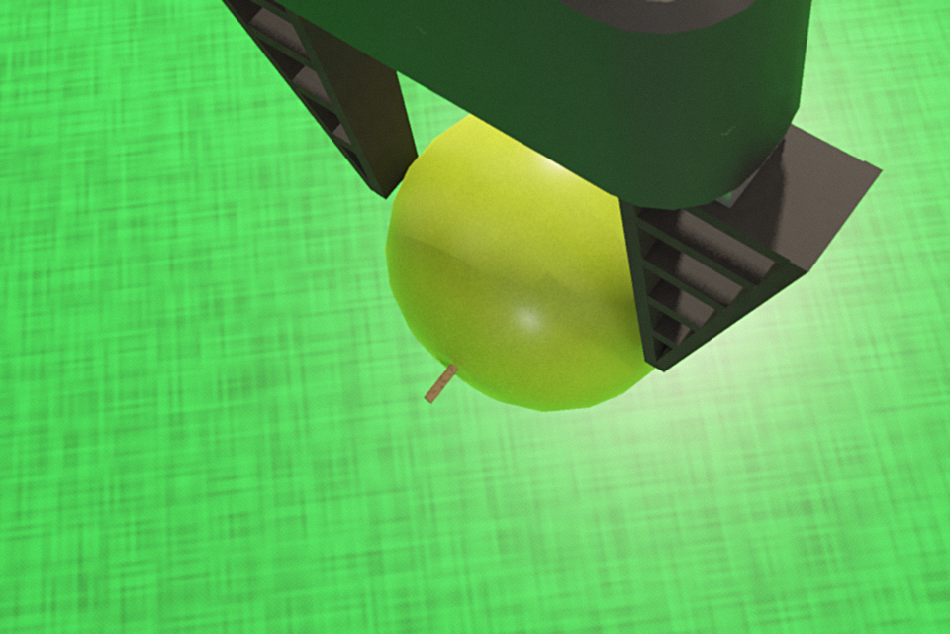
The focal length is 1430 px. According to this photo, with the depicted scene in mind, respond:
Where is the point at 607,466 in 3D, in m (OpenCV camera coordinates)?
(0.047, 0.053, 0.504)

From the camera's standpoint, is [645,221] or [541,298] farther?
[541,298]

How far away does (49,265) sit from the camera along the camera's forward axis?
54.8 centimetres

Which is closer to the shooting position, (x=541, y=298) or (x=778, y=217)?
(x=778, y=217)

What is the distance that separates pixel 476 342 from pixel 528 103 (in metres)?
0.109

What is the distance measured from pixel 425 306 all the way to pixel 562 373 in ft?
0.113

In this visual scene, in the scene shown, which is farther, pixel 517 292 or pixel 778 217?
pixel 517 292

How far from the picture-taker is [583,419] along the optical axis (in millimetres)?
513

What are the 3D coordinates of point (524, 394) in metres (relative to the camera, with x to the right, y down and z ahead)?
(0.011, 0.018, 0.327)

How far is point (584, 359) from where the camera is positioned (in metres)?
0.315

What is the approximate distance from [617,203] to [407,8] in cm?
10.4

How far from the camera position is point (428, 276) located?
0.317 meters

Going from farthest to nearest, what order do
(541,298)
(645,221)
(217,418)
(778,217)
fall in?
(217,418) → (541,298) → (645,221) → (778,217)

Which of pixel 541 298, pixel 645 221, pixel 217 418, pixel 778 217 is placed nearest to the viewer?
pixel 778 217

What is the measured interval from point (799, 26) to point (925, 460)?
0.336 metres

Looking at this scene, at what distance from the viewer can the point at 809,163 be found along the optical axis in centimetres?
23.0

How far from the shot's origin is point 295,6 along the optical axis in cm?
24.4

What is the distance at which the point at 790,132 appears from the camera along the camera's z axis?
23.3 centimetres

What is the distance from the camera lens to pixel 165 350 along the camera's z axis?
0.530 metres

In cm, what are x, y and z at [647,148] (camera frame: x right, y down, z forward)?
(2.5, -2.4, 20.5)

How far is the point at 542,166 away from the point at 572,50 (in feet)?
0.384

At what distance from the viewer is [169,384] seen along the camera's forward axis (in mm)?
523

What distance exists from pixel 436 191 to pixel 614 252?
1.65 inches
